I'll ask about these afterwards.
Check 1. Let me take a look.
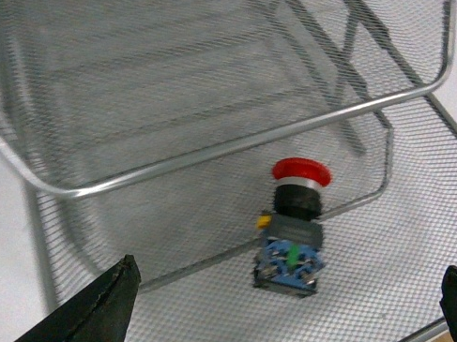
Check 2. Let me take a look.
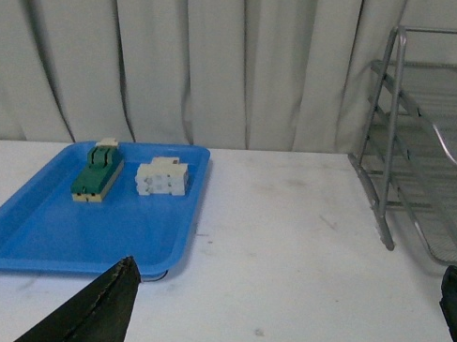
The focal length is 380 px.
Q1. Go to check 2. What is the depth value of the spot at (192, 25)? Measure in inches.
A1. About 23.9 inches

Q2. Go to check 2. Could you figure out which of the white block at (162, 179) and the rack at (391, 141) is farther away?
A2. The white block

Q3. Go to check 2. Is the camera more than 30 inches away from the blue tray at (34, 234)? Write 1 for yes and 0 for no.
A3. 0

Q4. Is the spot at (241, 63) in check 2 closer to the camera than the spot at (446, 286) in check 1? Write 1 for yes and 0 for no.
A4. 0

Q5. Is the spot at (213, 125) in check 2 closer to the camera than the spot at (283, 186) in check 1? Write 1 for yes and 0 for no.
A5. 0

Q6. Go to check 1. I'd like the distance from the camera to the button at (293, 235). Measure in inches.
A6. About 8.2 inches

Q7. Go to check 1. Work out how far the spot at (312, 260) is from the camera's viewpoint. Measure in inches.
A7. About 8.0 inches

